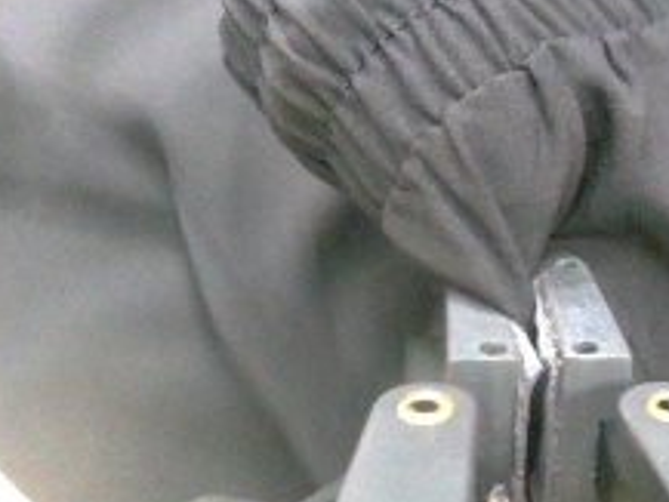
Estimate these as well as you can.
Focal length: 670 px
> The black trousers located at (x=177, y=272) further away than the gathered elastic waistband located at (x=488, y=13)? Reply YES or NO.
YES
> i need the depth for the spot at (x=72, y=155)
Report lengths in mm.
197 mm
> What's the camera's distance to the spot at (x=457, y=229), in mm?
91 mm
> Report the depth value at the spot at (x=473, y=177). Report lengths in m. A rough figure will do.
0.09 m
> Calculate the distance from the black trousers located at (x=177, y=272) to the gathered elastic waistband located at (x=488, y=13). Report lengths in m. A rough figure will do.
0.12 m
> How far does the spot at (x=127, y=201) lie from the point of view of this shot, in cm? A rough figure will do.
19 cm
